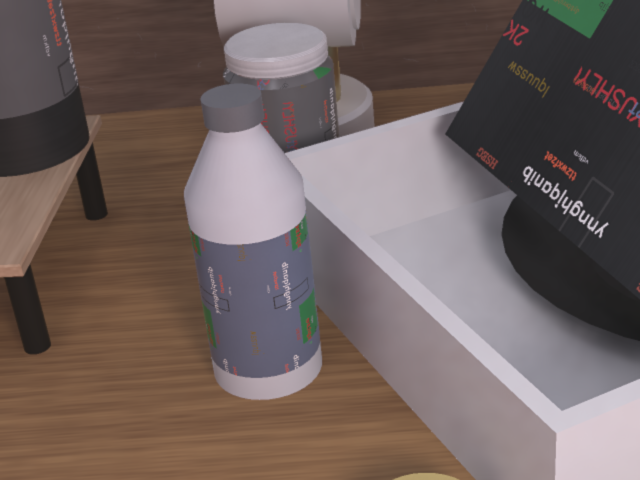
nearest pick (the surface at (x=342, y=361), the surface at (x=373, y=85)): The surface at (x=342, y=361)
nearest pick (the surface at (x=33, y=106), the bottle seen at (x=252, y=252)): The bottle seen at (x=252, y=252)
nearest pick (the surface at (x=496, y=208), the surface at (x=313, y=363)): The surface at (x=313, y=363)
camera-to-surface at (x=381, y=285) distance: 22.4 inches
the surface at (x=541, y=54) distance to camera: 25.3 inches
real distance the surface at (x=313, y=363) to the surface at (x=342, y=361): 0.9 inches
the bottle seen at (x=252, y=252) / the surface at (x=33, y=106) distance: 8.6 inches
